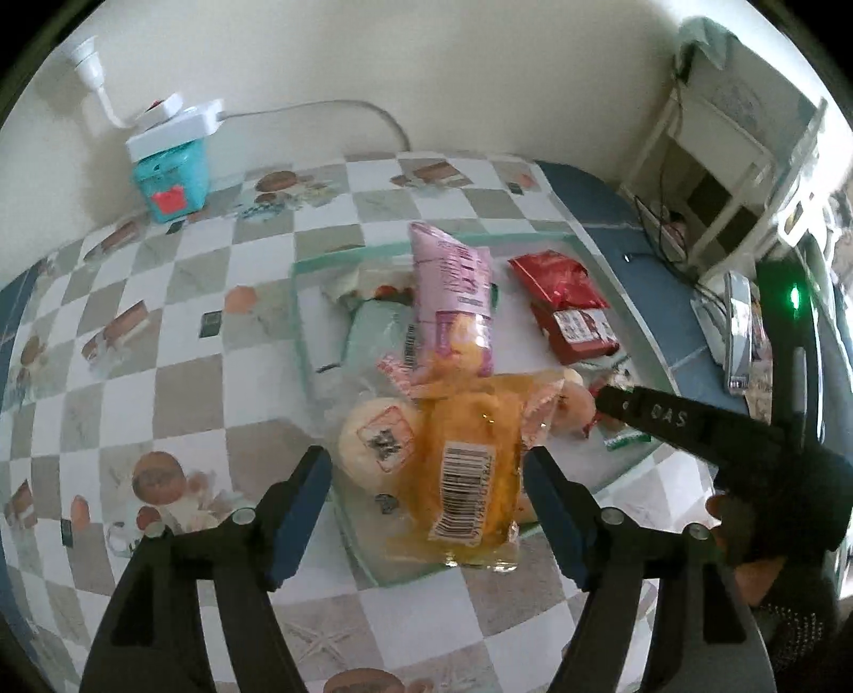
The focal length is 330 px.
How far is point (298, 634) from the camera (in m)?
0.14
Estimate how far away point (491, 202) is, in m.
0.36
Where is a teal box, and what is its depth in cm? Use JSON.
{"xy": [173, 179], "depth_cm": 22.7}
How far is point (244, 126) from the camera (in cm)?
27.2
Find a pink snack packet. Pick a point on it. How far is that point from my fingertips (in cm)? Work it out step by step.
Where the fingertips would meet: at (424, 451), depth ≈ 13.1 cm
Pink snack packet: at (451, 273), depth ≈ 18.6 cm
Ahead = object depth - fingertip depth = 18.6 - 13.1 = 5.5 cm
Right of the fingertips ≈ 1.6 cm
Down from the fingertips ≈ -8.9 cm
Straight-line distance = √(ahead² + right² + down²) = √(5.5² + 1.6² + (-8.9)²) = 10.6 cm
